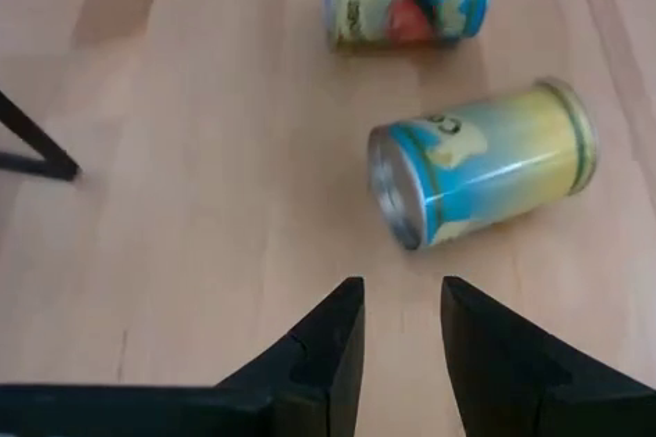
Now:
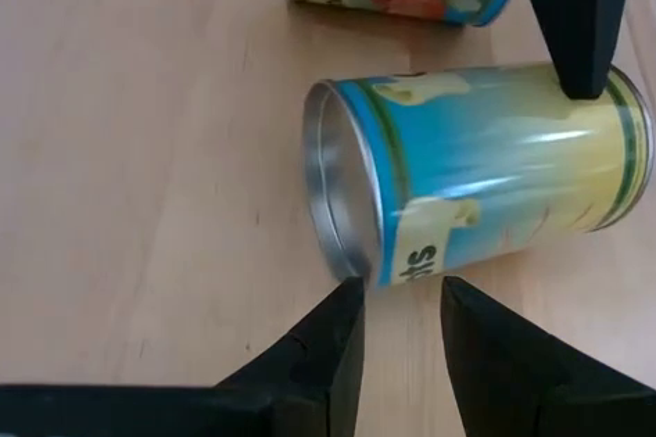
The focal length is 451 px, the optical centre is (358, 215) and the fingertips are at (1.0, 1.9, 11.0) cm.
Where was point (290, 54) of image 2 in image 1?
[337, 84]
